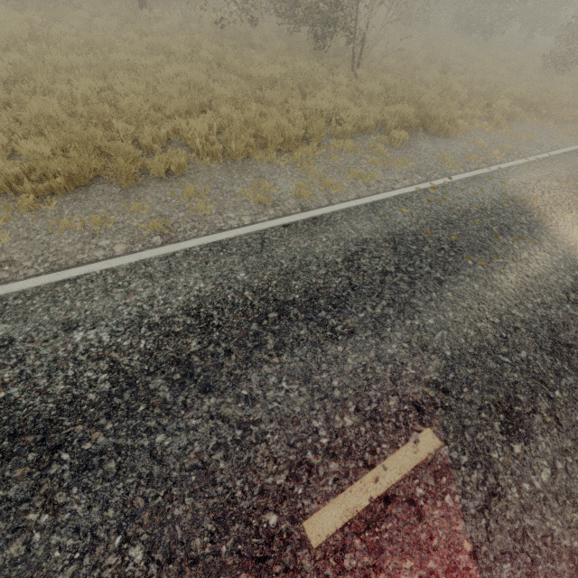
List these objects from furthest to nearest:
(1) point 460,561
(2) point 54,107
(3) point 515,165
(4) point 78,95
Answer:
(3) point 515,165, (4) point 78,95, (2) point 54,107, (1) point 460,561

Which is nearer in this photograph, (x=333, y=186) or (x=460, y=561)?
(x=460, y=561)

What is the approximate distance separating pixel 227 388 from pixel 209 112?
7.28 m

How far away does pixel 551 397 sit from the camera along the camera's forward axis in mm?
3289

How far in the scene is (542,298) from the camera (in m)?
4.34

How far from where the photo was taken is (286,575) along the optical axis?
2078 mm

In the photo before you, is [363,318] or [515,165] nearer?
[363,318]

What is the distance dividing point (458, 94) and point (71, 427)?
1505 cm

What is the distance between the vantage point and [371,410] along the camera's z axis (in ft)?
9.59

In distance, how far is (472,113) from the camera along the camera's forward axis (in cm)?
1005

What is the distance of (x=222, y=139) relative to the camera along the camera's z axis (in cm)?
633

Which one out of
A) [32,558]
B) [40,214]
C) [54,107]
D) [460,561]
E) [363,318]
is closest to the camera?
[32,558]

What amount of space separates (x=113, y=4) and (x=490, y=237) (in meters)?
16.9

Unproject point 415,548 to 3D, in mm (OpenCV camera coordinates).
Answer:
(1000, 2046, 2277)

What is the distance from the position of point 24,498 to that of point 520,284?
626 centimetres

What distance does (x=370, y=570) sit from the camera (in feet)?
7.09

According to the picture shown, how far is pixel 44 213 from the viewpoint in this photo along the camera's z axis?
4.46m

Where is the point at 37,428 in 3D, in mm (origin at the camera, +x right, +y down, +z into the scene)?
(-2145, 1190, 2465)

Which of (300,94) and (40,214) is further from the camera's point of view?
(300,94)

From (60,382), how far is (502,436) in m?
4.37

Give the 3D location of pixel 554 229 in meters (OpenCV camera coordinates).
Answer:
(5.21, -1.16, 5.68)

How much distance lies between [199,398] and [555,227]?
723 centimetres

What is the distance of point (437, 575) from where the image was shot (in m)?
2.20
